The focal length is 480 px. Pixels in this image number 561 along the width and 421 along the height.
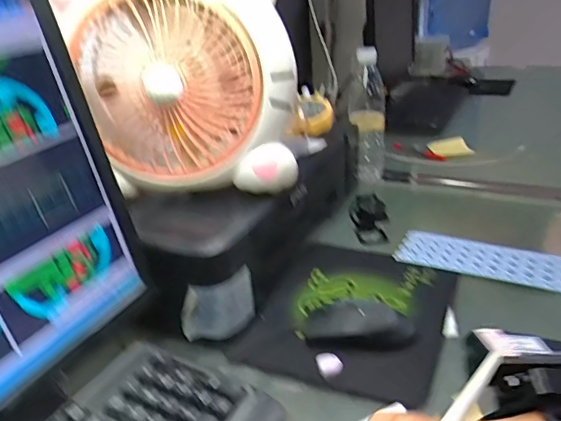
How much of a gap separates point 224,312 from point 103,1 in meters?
0.323

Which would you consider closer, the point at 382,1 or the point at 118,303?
the point at 118,303

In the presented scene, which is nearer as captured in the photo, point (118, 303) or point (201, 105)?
point (118, 303)

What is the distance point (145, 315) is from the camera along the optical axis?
0.512 meters

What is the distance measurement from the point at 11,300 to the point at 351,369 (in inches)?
11.65

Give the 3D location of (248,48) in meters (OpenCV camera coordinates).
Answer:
(-0.031, -0.159, 0.479)

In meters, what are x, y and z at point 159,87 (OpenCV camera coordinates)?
(-0.117, -0.119, 0.476)

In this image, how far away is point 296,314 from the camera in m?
0.538

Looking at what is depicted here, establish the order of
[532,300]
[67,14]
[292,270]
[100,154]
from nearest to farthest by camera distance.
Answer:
[100,154]
[67,14]
[532,300]
[292,270]

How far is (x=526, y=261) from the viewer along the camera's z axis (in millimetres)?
610

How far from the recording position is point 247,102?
492 mm

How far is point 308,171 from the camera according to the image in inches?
27.03

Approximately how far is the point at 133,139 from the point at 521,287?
0.485 metres

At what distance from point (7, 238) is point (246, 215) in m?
0.234

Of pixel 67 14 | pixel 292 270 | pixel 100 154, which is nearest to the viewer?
pixel 100 154

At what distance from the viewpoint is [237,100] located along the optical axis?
49.5cm

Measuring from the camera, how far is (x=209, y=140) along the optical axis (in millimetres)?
516

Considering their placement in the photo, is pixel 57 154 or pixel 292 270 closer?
pixel 57 154

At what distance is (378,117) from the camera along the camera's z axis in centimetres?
85.2

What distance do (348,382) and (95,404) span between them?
0.728 ft

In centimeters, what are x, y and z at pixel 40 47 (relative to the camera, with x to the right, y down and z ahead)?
(-18.5, -12.6, 38.0)

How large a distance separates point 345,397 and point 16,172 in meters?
0.332

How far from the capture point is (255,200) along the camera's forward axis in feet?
1.810
